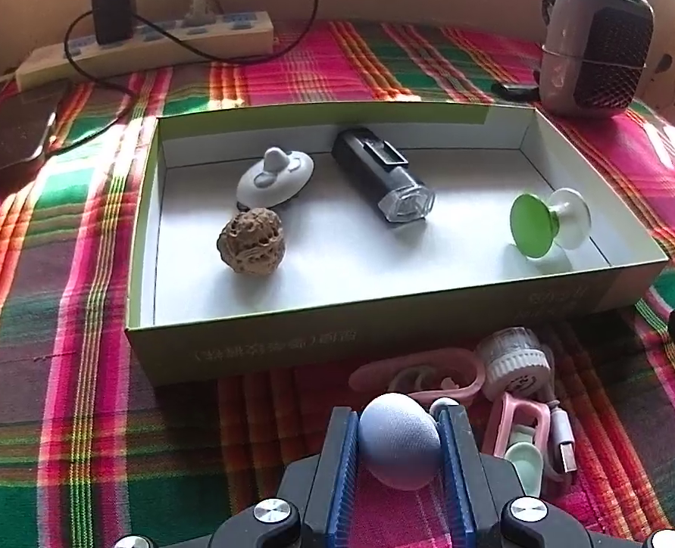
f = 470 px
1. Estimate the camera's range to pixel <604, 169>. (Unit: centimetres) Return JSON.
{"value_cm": 30.9}
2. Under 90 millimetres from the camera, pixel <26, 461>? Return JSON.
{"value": false}
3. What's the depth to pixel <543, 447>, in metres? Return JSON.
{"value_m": 0.138}
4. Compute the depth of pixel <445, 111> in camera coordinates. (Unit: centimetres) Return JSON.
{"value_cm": 27.2}
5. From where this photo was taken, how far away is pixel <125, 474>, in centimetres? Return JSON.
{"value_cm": 14.2}
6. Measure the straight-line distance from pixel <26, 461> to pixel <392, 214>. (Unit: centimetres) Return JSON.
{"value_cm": 19.9}
